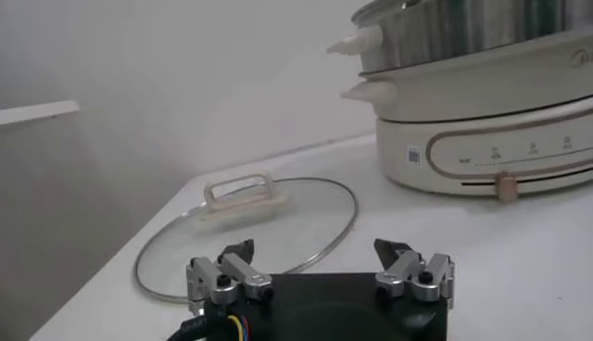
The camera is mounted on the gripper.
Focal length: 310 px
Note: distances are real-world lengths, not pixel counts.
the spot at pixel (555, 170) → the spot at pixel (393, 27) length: 207mm.
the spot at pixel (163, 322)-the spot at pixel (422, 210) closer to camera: The spot at pixel (163, 322).
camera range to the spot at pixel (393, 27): 309mm.
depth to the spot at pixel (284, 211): 417mm.
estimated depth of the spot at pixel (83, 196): 776mm.
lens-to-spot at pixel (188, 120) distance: 717mm.
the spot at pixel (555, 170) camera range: 282mm.
